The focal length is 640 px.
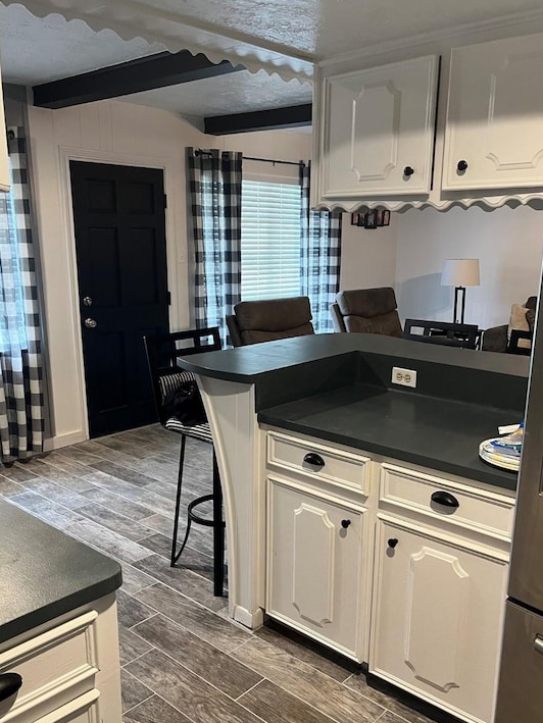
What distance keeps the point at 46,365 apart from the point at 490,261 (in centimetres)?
445

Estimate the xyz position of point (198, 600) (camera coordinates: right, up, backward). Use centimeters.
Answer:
(-32, -103, -272)

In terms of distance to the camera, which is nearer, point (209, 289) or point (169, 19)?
point (169, 19)

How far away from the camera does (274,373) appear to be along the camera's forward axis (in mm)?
2346

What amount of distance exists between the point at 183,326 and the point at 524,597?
422 centimetres

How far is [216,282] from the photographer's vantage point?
552 cm

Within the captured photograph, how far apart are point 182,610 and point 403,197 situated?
189 centimetres

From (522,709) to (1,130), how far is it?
1831 millimetres

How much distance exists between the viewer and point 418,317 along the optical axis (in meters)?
7.29

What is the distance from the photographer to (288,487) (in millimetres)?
2300

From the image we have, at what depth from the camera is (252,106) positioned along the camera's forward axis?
4.87m

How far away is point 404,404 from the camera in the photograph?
97.7 inches

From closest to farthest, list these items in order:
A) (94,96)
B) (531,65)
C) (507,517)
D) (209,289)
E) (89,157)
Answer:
1. (507,517)
2. (531,65)
3. (94,96)
4. (89,157)
5. (209,289)

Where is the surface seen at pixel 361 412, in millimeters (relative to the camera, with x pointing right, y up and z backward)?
(335, -190, -2362)

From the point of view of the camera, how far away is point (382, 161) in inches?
96.9

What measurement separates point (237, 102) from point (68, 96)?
1236 millimetres

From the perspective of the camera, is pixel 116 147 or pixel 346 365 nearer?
pixel 346 365

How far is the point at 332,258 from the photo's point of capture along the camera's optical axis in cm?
660

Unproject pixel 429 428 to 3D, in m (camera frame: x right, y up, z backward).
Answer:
(0.54, -0.23, -2.16)

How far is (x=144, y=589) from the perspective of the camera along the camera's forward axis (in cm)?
279

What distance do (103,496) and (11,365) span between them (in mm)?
1191

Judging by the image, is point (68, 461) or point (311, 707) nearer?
point (311, 707)

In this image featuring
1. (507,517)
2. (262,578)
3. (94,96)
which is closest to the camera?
(507,517)
